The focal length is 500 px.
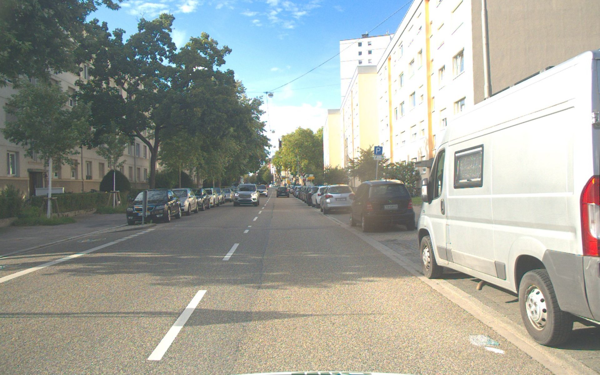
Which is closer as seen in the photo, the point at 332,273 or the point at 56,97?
the point at 332,273

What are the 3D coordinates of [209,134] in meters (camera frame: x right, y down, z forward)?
(-7.37, -3.69, 38.93)

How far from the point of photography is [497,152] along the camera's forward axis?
5627 mm

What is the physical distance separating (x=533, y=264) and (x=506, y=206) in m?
0.63

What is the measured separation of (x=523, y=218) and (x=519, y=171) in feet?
1.48

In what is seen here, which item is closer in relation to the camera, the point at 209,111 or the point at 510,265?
the point at 510,265

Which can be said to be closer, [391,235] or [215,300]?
[215,300]

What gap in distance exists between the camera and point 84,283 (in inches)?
308

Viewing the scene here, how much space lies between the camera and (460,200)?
264 inches

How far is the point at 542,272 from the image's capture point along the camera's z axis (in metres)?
4.77

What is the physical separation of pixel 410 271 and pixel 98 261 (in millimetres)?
6142

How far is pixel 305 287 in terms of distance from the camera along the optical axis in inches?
298

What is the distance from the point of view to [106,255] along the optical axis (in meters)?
11.1

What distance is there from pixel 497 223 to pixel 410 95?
1640 inches

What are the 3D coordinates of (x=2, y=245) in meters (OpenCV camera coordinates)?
(-8.69, 1.67, 14.51)

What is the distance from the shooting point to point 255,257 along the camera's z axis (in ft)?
35.8

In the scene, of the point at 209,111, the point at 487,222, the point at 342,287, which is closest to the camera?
the point at 487,222

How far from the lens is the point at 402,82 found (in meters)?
50.6

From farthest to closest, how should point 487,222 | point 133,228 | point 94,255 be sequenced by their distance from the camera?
point 133,228 → point 94,255 → point 487,222

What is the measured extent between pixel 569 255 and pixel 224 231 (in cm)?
1368

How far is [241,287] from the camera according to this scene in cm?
765

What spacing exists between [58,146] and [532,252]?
852 inches

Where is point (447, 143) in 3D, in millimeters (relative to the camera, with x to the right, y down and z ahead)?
(2047, -555, 7228)
